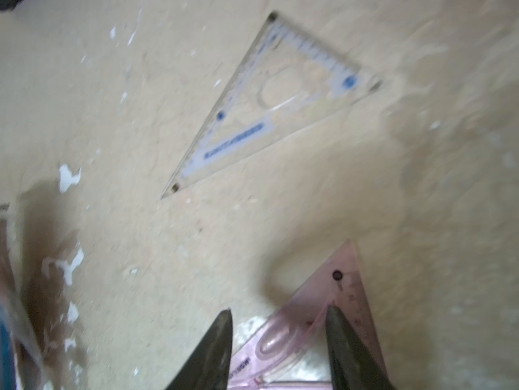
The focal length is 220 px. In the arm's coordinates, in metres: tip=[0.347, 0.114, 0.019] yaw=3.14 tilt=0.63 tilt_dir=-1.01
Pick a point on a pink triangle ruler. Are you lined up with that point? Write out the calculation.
Pink triangle ruler: at (349, 273)
Spot straight below the gripper: (287, 311)
Error right in the image ≈ 0.028 m
Error up in the image ≈ 0.020 m
Image right, in the arm's axes = (cos(yaw), sin(yaw)) = (cos(3.14), sin(3.14)) = (-1.000, 0.002)
Image up, in the arm's axes = (-sin(yaw), cos(yaw)) = (-0.002, -1.000)
Move = error right × image right + error up × image up = 0.028 × (-1.000, 0.002) + 0.020 × (-0.002, -1.000) = (-0.028, -0.020) m
New position = tip + move = (0.347, 0.114) + (-0.028, -0.020) = (0.319, 0.094) m
Length of the move = √((-0.028)² + (-0.020)²) = 0.034 m
Lined up (within 0.02 m)? 0.034 ≥ 0.02, so no
